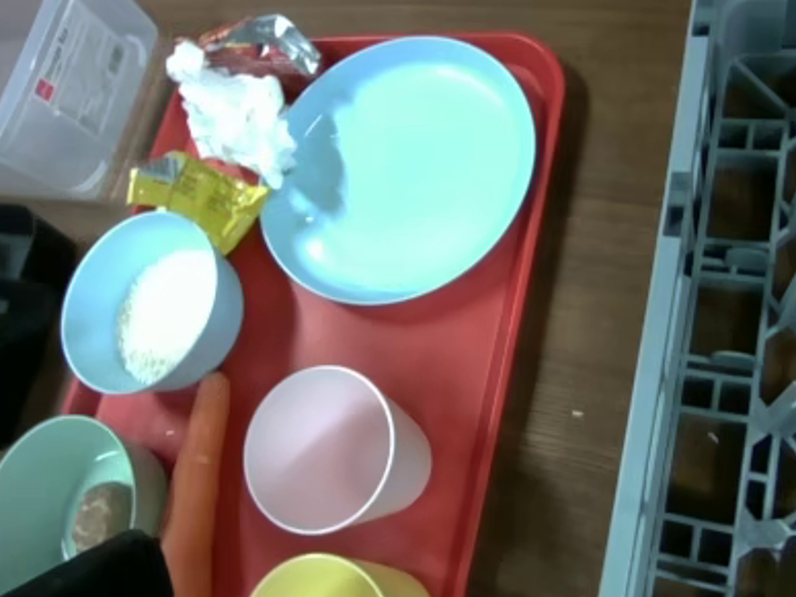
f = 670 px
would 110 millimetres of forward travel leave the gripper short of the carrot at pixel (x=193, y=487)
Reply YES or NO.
YES
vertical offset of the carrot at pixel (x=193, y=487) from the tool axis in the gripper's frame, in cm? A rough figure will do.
18 down
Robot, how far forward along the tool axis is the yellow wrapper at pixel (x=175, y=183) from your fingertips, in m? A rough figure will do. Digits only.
0.34
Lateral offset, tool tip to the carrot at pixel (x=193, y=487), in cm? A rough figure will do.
16 left
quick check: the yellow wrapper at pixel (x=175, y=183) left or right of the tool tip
left
